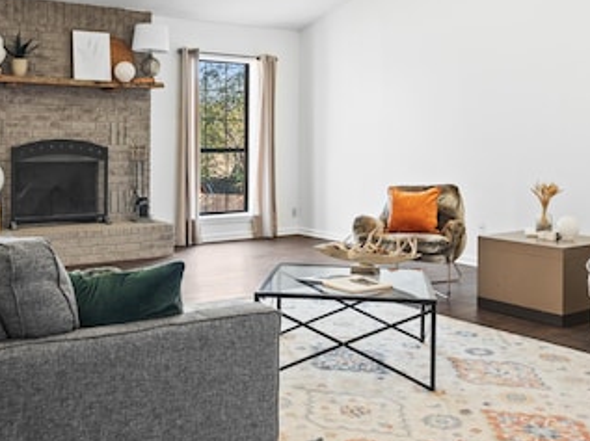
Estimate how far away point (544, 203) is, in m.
5.465
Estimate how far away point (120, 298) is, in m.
2.309
